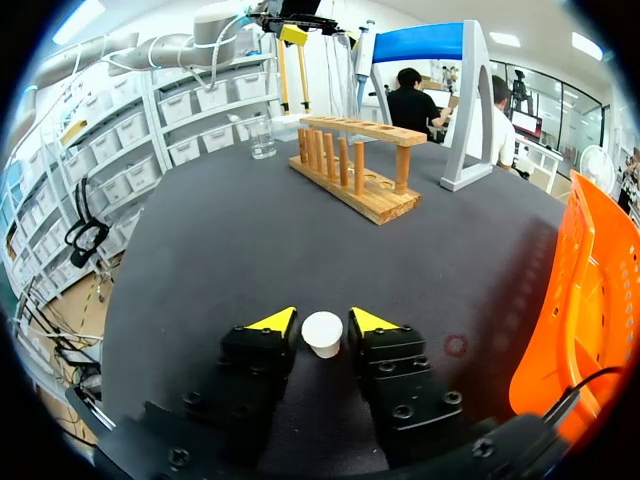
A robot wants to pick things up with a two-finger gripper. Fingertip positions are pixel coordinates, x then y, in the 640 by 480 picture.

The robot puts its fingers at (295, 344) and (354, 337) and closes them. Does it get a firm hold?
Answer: Yes

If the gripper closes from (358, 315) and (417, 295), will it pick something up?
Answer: No

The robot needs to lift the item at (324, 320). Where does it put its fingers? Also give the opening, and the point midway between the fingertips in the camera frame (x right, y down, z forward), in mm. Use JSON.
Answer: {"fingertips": [[289, 350], [360, 333]], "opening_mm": 43, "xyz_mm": [1, 64, 111]}

